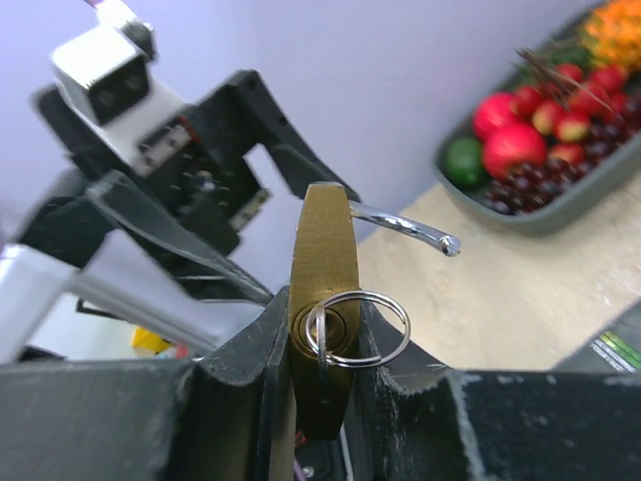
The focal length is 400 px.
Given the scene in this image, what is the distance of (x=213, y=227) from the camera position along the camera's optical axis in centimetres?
28.4

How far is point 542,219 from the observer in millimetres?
440

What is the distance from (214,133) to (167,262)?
0.303ft

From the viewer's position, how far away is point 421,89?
60.7cm

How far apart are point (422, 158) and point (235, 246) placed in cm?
47.0

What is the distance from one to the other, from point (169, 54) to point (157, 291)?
44.3cm

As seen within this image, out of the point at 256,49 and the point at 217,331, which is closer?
the point at 256,49

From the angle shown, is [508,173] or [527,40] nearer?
[508,173]

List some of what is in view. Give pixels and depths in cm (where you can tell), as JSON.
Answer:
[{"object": "key ring", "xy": [373, 323]}, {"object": "brass padlock", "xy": [323, 290], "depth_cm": 9.6}]

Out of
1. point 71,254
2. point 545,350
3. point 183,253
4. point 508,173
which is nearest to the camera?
point 183,253

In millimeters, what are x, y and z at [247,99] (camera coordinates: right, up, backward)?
(-55, 99, -266)

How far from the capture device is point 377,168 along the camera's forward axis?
26.82 inches

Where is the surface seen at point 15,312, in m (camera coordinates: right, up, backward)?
(-0.281, -0.059, -0.349)

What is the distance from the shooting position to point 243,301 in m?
0.249

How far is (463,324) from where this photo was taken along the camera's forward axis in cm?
49.7

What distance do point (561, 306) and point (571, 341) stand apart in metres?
0.041

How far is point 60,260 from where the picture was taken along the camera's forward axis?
1.078 ft

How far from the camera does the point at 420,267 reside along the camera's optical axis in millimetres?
598
